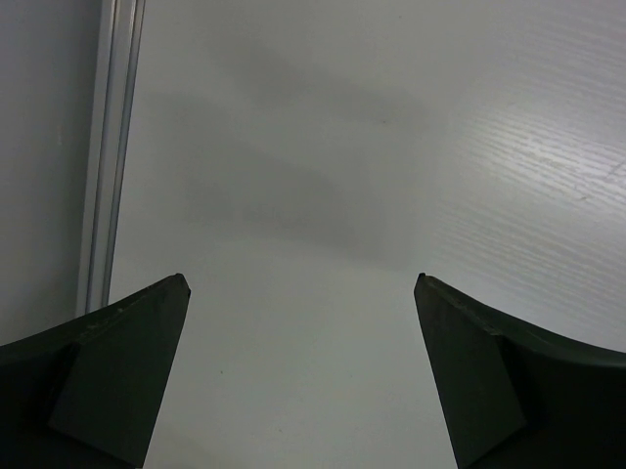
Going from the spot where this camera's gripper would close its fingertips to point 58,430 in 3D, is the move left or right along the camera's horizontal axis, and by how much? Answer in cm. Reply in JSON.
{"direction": "left", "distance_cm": 4.4}

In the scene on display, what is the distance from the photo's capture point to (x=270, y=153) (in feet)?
0.787

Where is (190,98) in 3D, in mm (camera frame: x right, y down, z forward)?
(-80, -86, 240)

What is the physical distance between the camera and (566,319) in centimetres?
23.0

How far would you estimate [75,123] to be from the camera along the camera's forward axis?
294 millimetres

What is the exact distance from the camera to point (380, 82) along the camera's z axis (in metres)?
0.212

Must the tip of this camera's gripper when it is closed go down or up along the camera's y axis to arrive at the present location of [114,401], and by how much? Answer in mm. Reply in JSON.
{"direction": "down", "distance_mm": 23}

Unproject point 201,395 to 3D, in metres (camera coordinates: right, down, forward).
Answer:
(-0.098, 0.136, 0.322)

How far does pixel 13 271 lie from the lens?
0.335m

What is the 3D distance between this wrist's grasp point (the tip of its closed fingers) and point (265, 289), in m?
0.129

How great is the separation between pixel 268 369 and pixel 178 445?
13.8 cm

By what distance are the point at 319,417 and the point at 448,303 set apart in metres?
0.229

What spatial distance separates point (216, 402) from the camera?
0.321 meters

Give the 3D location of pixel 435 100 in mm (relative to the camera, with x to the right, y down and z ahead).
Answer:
(65, -74, 209)

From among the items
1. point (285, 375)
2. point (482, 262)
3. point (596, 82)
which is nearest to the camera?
point (596, 82)

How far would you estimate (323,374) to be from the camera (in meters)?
0.286

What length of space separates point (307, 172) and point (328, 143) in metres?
0.022

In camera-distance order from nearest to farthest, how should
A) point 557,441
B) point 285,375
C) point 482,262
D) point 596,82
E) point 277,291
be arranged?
point 557,441 < point 596,82 < point 482,262 < point 277,291 < point 285,375

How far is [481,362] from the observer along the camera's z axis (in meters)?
0.089

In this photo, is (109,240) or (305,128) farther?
(109,240)

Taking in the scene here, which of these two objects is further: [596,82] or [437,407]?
[437,407]

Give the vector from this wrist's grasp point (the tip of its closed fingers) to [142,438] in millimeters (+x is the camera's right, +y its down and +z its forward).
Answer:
(-44, 40, -39)

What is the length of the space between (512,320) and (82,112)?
318mm

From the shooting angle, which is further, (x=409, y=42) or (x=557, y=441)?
(x=409, y=42)

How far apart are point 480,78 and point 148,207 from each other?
229mm

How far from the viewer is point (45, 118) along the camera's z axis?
29.2cm

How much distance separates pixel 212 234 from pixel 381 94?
0.145m
